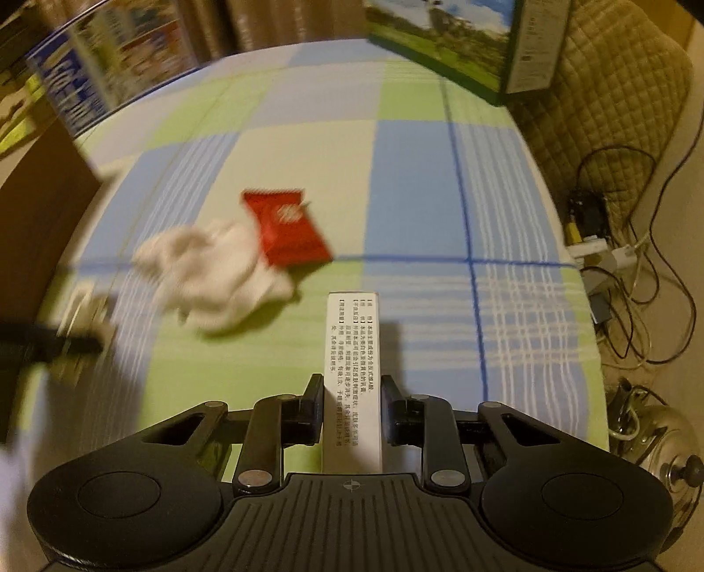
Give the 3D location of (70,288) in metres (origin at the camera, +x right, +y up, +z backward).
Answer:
(-0.279, 0.016, -0.238)

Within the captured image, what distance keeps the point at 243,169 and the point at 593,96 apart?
1.912 feet

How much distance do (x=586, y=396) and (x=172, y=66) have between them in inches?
27.33

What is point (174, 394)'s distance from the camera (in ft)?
0.617

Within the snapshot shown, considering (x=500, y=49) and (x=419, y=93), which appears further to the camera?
(x=419, y=93)

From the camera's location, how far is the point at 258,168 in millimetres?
275

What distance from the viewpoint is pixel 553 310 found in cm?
19.3

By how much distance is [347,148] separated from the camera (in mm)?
276

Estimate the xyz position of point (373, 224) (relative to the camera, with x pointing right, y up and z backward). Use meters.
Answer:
(0.016, 0.058, -0.235)

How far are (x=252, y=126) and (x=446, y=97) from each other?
0.221 metres

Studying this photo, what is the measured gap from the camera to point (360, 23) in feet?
3.096

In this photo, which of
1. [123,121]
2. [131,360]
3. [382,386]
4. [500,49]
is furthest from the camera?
[123,121]

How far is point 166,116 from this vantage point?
0.355 metres

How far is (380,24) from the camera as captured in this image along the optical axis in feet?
1.157

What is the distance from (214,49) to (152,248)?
1.436 m

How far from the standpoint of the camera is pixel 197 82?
1.304 ft

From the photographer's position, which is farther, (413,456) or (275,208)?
(275,208)

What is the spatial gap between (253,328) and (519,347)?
0.169 metres

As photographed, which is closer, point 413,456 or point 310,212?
point 413,456

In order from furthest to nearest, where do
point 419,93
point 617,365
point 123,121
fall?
1. point 617,365
2. point 123,121
3. point 419,93

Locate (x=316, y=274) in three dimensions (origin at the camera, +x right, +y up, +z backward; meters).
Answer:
(-0.023, 0.020, -0.220)

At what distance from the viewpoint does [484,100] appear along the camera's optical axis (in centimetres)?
30.7

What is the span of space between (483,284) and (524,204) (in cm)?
9.1
